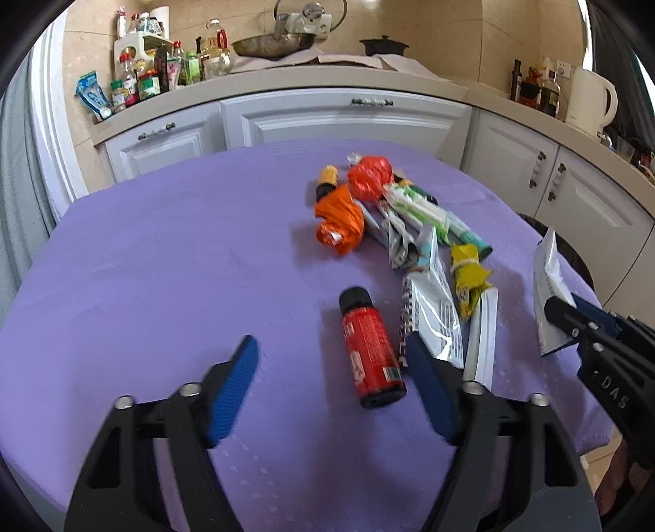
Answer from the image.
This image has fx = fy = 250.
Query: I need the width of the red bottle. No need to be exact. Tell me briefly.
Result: About 2cm.
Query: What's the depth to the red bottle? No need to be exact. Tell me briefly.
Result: Approximately 12cm.
